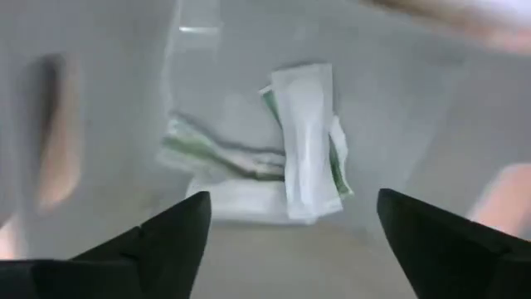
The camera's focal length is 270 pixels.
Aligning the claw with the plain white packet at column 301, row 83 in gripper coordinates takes 0.008 m right and 0.041 m up.
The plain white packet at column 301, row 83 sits 0.067 m from the gripper's fingertips.
